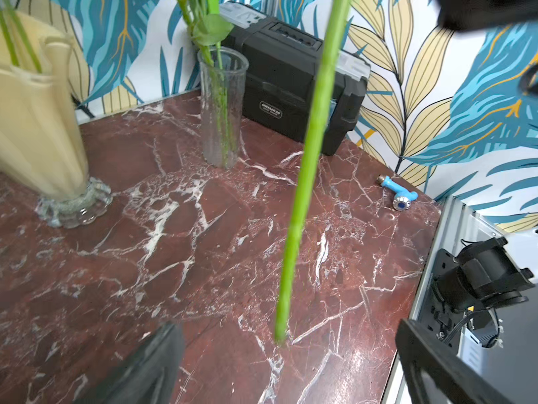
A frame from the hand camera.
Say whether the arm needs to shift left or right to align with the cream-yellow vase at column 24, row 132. left
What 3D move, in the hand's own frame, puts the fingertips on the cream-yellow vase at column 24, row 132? 26.9 centimeters to the left; 4.3 centimeters up; 17.1 centimeters forward
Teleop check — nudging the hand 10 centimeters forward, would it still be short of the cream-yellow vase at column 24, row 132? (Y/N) Y
